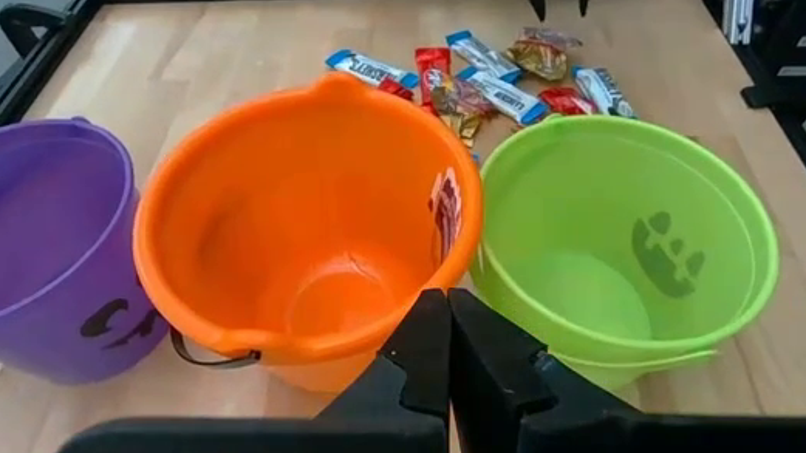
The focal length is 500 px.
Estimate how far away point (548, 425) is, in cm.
5.6
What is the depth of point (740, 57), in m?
0.507
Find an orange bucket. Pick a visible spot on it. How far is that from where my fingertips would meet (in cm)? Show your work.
Where the fingertips would meet: at (443, 321), depth ≈ 11.0 cm
Orange bucket: at (310, 237), depth ≈ 35.7 cm
Forward = object depth - fingertip depth = 35.7 - 11.0 = 24.7 cm
Right of the fingertips ≈ -7.2 cm
Down from the fingertips ≈ -1.6 cm
Total distance = √(forward² + right² + down²) = √(24.7² + (-7.2)² + (-1.6)²) = 25.8 cm
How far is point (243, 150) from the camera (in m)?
0.296
